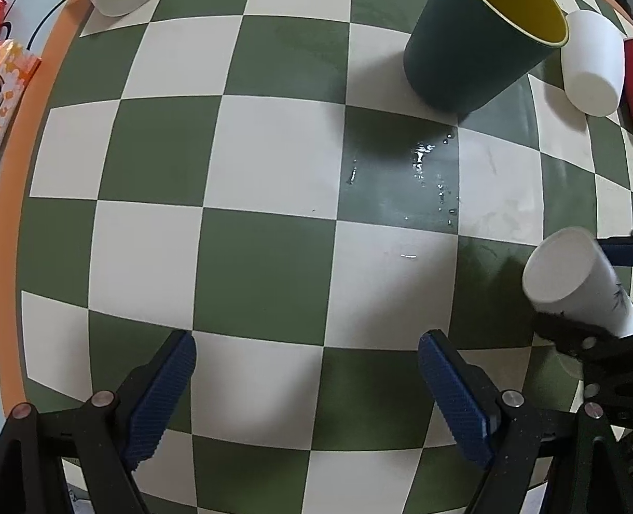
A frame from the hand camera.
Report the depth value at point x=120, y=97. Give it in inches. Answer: 7.0
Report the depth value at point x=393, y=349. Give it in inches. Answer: 7.5
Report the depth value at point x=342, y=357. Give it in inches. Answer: 7.4
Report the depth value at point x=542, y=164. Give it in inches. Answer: 7.9
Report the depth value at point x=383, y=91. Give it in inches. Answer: 7.5
